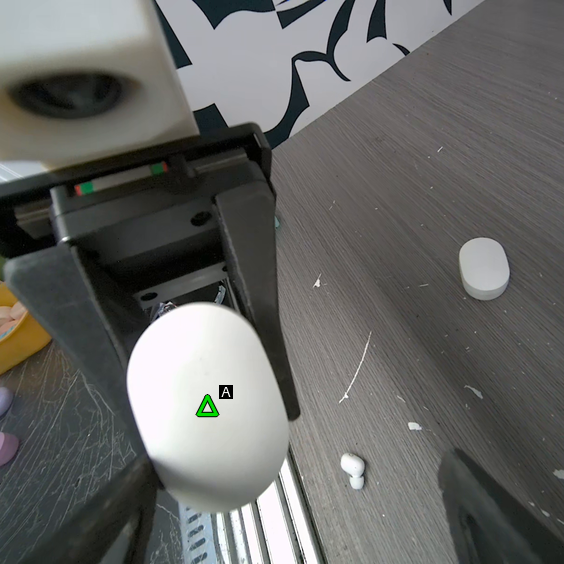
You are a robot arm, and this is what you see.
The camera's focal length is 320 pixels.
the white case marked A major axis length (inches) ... 2.3
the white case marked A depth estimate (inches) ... 3.5
